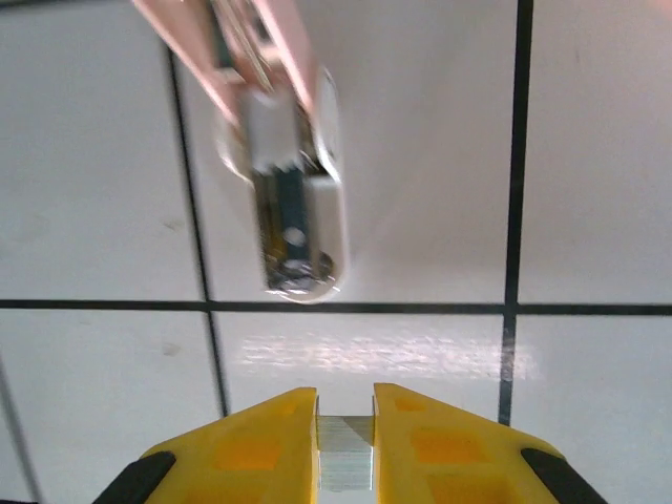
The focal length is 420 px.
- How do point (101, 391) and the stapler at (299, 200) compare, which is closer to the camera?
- the stapler at (299, 200)
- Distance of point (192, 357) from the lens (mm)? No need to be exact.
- 152 mm
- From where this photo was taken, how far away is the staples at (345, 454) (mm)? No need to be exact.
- 103 mm
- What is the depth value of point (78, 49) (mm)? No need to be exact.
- 128 mm
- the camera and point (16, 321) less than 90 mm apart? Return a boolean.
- false
